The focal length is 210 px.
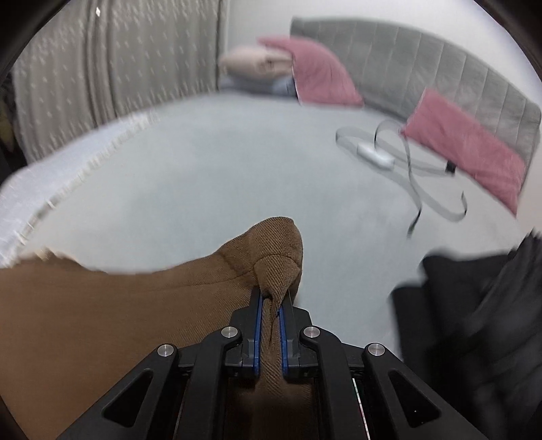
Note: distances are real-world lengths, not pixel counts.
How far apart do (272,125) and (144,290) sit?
21.14 inches

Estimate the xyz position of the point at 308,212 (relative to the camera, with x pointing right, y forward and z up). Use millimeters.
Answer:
(48, 275, 32)

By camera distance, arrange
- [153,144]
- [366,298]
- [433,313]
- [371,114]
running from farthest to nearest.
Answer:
[371,114]
[153,144]
[366,298]
[433,313]

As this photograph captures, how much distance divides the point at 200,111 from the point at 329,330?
802 millimetres

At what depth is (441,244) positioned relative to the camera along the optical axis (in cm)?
25.2

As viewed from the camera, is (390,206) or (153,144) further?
(153,144)

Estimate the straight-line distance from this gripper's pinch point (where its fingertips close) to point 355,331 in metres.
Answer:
0.10

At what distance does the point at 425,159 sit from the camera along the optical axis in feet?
1.68

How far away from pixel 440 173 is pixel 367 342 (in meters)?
0.60

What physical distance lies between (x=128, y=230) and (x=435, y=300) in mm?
354

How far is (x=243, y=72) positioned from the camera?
83.9cm

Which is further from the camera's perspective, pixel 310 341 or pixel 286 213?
pixel 286 213

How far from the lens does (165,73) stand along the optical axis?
130.5 centimetres

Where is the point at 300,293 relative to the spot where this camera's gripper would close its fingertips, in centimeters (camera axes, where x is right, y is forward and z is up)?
(2.6, 6.2, -1.8)

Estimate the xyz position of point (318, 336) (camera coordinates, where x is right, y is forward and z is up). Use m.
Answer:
(0.018, 0.074, -0.039)

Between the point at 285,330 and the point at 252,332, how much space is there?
0.01 m

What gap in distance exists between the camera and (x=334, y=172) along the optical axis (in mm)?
362

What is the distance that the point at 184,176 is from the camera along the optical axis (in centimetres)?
31.9

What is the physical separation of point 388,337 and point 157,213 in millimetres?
310

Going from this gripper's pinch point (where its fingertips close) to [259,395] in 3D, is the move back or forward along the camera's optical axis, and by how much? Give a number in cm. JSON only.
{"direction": "back", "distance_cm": 6.1}

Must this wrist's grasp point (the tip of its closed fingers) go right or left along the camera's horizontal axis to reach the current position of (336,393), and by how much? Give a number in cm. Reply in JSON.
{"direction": "right", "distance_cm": 1.8}

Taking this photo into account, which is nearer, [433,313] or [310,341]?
[310,341]

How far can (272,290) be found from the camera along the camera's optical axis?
4.08 inches

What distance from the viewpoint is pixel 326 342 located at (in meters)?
0.07

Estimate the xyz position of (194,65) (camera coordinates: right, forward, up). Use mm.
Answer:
(-769, 1435, 1696)

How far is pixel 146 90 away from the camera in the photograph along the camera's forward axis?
1.30 metres

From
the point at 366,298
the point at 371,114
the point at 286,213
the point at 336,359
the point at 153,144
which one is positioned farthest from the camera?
the point at 371,114
